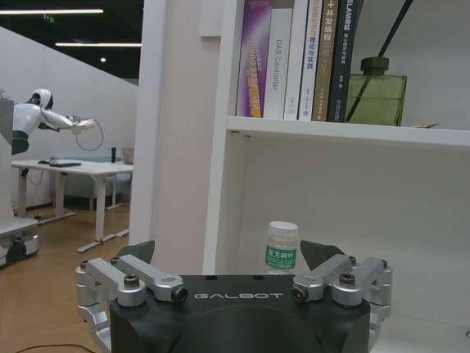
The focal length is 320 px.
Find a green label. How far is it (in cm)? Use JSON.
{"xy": [282, 259], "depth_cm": 42.5}
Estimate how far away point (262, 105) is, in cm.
49.5
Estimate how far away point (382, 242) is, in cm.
62.7
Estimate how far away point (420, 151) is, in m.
0.598
